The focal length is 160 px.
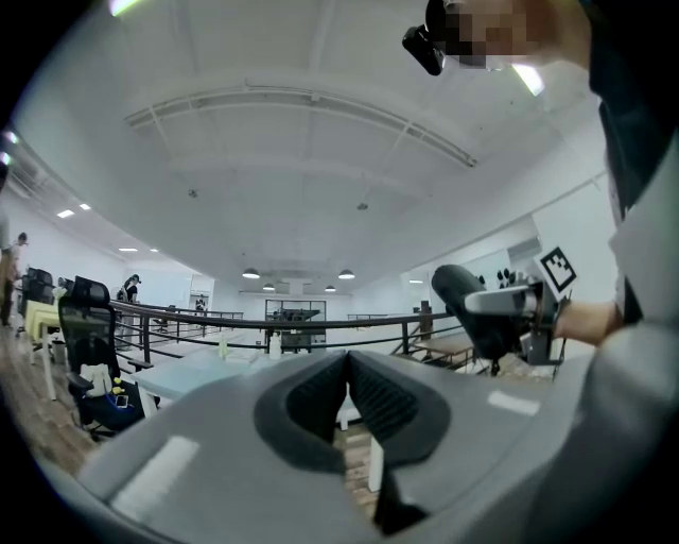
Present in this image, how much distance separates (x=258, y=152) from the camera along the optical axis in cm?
221.4

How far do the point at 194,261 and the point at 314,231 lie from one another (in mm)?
3821

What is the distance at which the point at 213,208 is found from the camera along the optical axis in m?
3.333

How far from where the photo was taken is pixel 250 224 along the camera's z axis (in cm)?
426.3

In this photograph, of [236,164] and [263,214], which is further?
[263,214]

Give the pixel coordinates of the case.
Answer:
(474,311)

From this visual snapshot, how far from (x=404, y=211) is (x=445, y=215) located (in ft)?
3.889

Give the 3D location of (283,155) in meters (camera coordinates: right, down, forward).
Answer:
(-1.043, -2.057, 2.369)

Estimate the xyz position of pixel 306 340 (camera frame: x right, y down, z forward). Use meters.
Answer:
(-2.158, 4.010, 8.831)

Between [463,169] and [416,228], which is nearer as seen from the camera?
[463,169]

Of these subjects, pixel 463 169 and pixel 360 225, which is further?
pixel 360 225

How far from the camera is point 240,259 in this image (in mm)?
5978

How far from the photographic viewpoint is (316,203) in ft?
12.140

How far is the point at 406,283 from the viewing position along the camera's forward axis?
5077mm

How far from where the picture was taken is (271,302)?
25.140 ft

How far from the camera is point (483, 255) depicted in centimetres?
376.9

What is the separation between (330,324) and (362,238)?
4.320 m

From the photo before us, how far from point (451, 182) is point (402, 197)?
45.23 inches
